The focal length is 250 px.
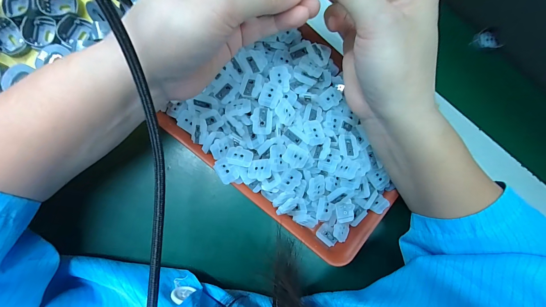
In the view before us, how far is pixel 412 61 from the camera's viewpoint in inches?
5.61

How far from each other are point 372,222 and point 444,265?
0.200ft

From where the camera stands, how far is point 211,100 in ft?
0.685

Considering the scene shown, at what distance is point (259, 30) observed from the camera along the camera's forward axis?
0.171 meters

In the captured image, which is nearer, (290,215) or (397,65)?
(397,65)

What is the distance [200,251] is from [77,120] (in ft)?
0.493

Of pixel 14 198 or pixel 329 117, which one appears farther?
pixel 329 117

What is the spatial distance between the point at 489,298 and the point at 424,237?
53 millimetres

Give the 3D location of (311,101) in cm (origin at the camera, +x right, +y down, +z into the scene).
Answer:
(3.6, -4.9, 23.7)

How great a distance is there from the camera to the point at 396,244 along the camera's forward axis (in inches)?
9.89

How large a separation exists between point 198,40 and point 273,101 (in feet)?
0.281

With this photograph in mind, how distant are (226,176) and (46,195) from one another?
0.380ft

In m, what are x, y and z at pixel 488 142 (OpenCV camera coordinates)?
(0.238, -0.012, 0.280)

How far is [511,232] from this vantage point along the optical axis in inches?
6.99

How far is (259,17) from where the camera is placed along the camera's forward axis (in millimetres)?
166

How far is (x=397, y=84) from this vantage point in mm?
148

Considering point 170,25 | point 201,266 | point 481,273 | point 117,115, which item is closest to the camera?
point 170,25

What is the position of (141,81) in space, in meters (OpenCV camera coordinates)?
(-0.062, -0.034, 0.120)

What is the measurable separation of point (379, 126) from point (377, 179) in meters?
0.065

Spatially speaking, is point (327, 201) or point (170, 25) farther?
point (327, 201)

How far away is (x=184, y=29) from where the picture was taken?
0.410 ft

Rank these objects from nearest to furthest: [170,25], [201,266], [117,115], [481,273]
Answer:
[170,25], [117,115], [481,273], [201,266]

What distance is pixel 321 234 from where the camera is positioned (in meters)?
0.241
